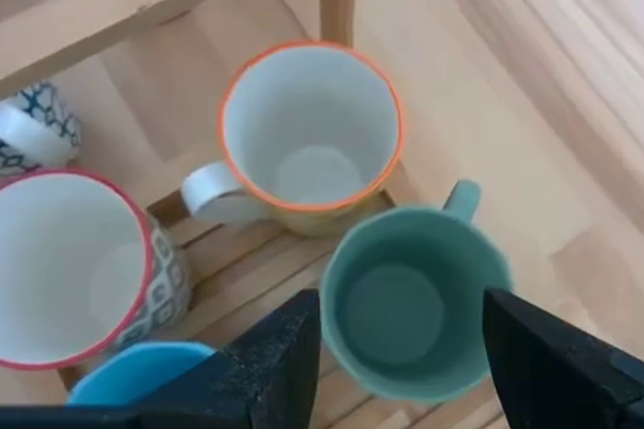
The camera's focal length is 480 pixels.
[request] Please find the distance between the orange-rimmed white mug located at [311, 127] and the gripper's fingertips.
[reply] 19.5 centimeters.
[request] How far would my fingertips travel in a straight line to get to the green mug located at [409, 303]?
[reply] 19.6 centimeters.
[request] fingertips—the red-rimmed grey-patterned mug located at [47, 275] distance?
[reply] 21.3 centimeters.
